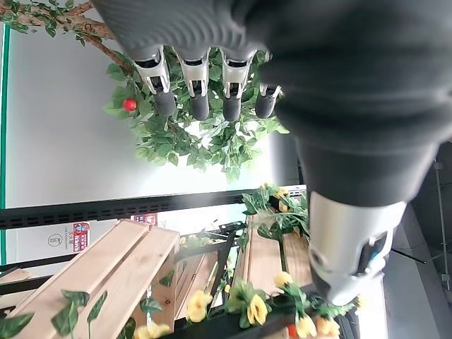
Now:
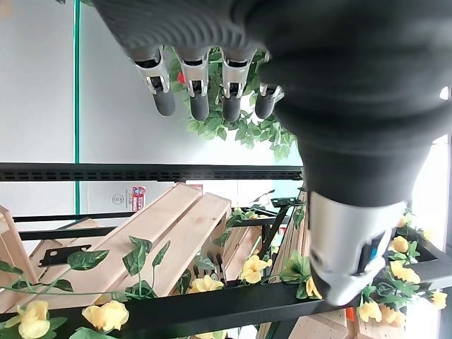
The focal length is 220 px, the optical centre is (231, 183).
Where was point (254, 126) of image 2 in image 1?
[205, 150]
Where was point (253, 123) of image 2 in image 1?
[204, 148]
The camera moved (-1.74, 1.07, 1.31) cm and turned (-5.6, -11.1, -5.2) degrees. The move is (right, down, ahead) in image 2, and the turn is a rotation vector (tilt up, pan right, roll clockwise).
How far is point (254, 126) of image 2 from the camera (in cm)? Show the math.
Same point in image 1: (205, 150)
Lens distortion: small
With the camera's turn undone = (205, 150) rotated by (5.6, 11.1, 5.2) degrees = (252, 127)
Shift in x = 252 − 254 = -2 px, too small to triangulate
Depth by eye ≈ 91.7 cm
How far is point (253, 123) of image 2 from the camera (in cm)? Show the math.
Same point in image 1: (204, 148)
Lens distortion: small
With the camera's turn undone = (204, 148) rotated by (5.6, 11.1, 5.2) degrees = (251, 125)
Shift in x = 251 − 253 = -2 px, too small to triangulate
Depth by eye ≈ 92.3 cm
